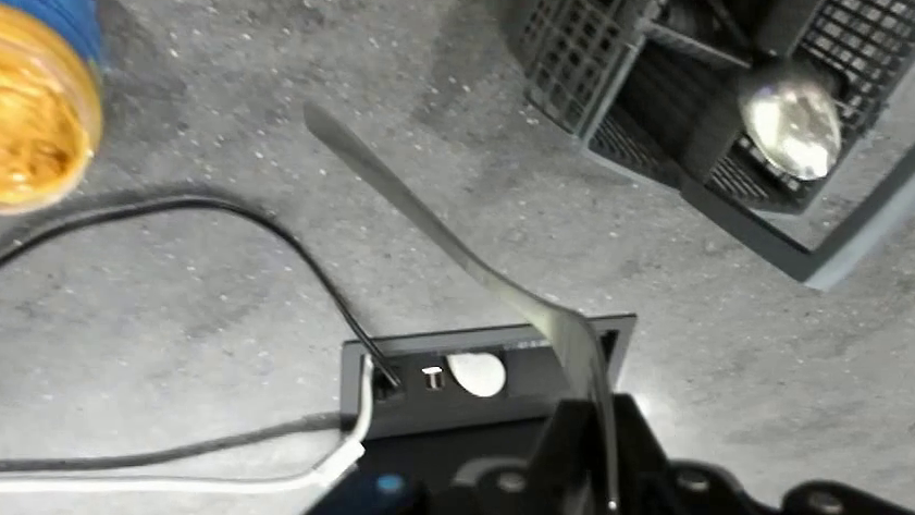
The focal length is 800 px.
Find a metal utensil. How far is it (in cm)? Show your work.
Position in the image: (791, 120)
Endpoints: (766, 66), (822, 178)
Span in pixels = √((822 - 766)² + (178 - 66)²) = 125 px
True span ≈ 5.6 cm
Depth = focal length × true span / span in pixels = 800 × 5.6 / 125 = 35.8 cm
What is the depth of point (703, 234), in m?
0.577
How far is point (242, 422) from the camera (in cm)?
56.9
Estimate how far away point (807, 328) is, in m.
0.682
